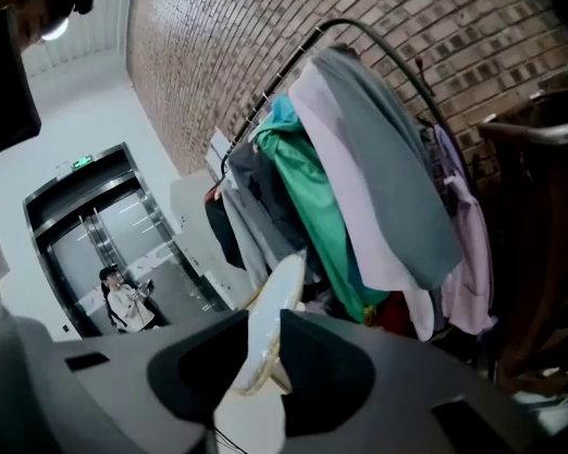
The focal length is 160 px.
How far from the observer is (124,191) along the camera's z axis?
2015 millimetres

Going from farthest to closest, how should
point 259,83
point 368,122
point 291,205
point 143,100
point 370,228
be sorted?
point 143,100, point 259,83, point 291,205, point 370,228, point 368,122

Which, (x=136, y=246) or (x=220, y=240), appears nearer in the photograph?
(x=220, y=240)

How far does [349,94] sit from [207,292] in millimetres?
2971

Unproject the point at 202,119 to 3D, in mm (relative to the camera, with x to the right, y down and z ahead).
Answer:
(-697, -960, 1186)

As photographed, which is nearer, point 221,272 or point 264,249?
point 264,249

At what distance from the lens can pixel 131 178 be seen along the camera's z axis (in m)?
2.000

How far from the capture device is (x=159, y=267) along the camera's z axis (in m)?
2.170

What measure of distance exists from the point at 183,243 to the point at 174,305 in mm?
1617

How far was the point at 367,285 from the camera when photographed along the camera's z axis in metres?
0.389

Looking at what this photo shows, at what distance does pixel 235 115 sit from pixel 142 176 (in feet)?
7.337

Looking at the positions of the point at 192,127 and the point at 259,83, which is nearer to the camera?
the point at 259,83

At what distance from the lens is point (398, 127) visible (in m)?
0.296

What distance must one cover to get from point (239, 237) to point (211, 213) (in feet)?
0.731

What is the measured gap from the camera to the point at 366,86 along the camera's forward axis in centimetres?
27.0

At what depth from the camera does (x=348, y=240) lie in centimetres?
38.7

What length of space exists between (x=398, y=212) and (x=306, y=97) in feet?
0.908

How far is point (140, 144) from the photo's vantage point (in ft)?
6.636

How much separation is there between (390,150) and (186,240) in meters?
1.644

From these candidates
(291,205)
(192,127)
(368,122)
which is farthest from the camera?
(192,127)

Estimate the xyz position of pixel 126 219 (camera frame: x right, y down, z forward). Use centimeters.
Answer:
(-257.0, -12.5, 200.2)

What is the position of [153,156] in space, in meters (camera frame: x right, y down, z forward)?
(-2.158, -1.205, 2.131)

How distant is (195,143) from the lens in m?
1.482
